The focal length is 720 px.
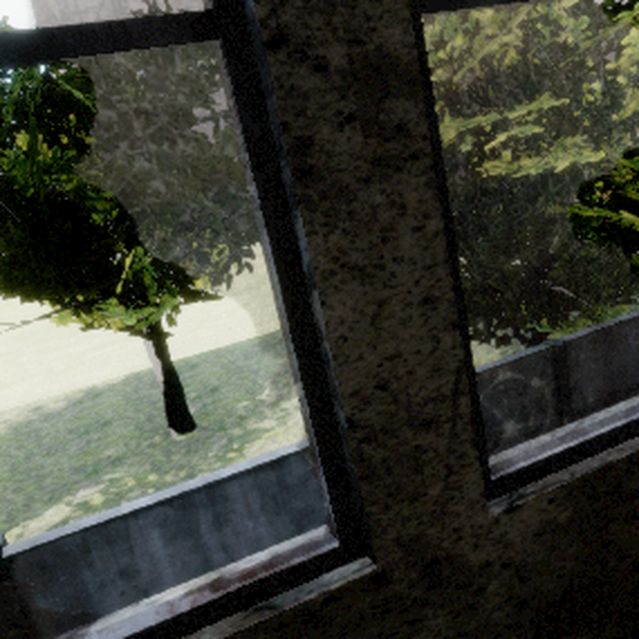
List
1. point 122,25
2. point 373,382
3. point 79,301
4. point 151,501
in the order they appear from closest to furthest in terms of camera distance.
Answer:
point 122,25 < point 373,382 < point 151,501 < point 79,301

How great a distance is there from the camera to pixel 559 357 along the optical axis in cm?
778

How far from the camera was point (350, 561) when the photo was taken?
1.87 m

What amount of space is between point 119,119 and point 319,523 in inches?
467

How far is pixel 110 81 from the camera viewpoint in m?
14.9

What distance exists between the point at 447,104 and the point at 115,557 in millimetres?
5575

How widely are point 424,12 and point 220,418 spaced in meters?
17.5

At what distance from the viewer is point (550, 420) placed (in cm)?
795

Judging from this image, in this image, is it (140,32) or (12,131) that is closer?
(140,32)

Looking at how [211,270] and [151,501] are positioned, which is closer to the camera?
[151,501]

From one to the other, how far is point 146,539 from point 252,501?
0.95 meters

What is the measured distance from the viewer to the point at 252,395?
19.8 meters

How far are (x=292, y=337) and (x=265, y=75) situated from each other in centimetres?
57

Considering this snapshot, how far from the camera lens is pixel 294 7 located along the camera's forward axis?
1519 mm

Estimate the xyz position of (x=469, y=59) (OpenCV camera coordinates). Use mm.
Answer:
(1743, -2947, 8217)

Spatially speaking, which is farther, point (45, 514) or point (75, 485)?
point (75, 485)

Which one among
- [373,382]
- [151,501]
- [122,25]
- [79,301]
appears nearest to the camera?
[122,25]

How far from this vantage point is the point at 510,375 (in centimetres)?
765

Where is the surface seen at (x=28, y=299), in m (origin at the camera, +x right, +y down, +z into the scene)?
(-6.46, -0.40, 17.22)

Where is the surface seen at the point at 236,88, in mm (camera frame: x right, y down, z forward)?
(-165, -481, 1575)

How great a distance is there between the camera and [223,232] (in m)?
16.0

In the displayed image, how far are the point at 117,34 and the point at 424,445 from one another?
1.13 metres

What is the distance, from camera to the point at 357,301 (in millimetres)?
1673
